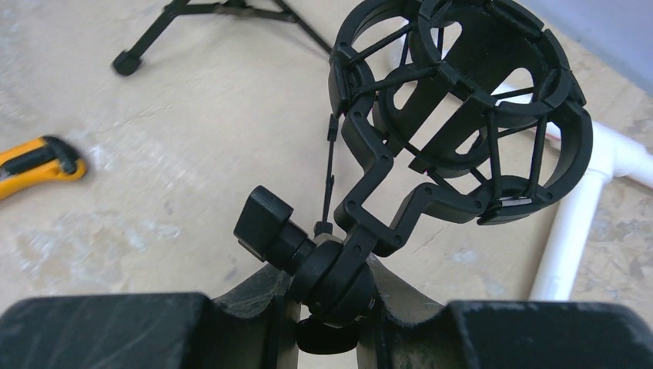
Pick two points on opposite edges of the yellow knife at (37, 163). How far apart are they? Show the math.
True size ≈ 3.2 cm
Opposite edges: (31, 140), (43, 181)
Size in pixels = √((43 - 31)² + (181 - 140)²) = 43 px
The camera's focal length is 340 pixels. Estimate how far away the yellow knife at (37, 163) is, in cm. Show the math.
Depth = focal length · true size / size in pixels = 340 · 3.2 / 43 = 25.3 cm
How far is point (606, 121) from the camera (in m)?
0.322
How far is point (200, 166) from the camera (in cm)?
27.0
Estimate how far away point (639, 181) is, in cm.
29.7
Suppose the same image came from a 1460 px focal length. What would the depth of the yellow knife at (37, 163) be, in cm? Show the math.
Depth = focal length · true size / size in pixels = 1460 · 3.2 / 43 = 108.7 cm
